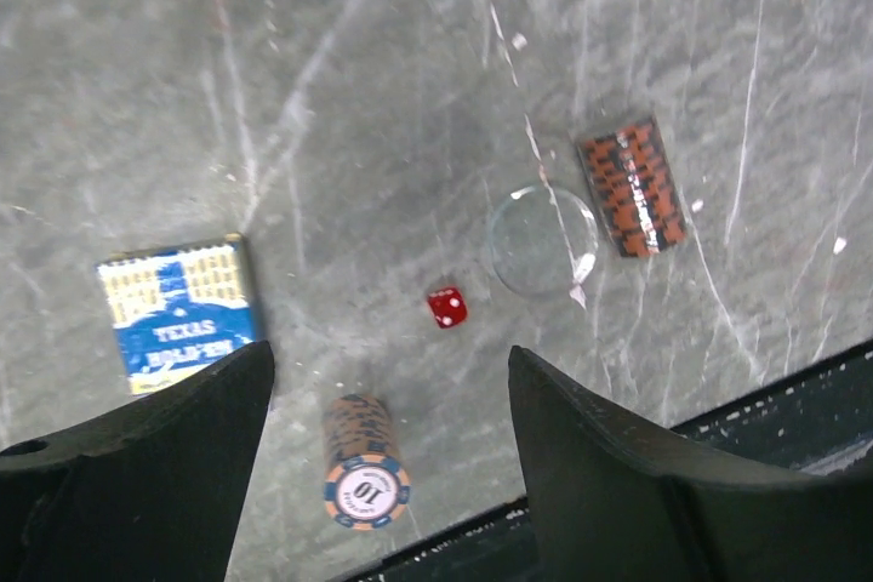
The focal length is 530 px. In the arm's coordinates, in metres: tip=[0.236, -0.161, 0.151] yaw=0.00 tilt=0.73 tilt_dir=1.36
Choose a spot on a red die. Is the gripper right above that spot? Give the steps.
Red die: at (448, 306)
Where the gripper would land: (352, 281)
Offset right in the picture ≈ 0.050 m
Offset up in the picture ≈ -0.012 m
Picture right, in the arm's axes = (cos(yaw), sin(yaw)) = (cos(0.00), sin(0.00)) = (1.000, 0.000)
Picture up, in the arm's axes = (-sin(yaw), cos(yaw)) = (0.000, 1.000)
Move = offset right × picture right + offset up × picture up = 0.050 × (1.000, 0.000) + (-0.012) × (0.000, 1.000) = (0.050, -0.012) m
Goal = tip + move = (0.236, -0.161) + (0.050, -0.012) = (0.286, -0.173) m
Distance to move = √(0.050² + (-0.012)²) = 0.051 m
Lined up (within 0.02 m)? 0.051 ≥ 0.02, so no
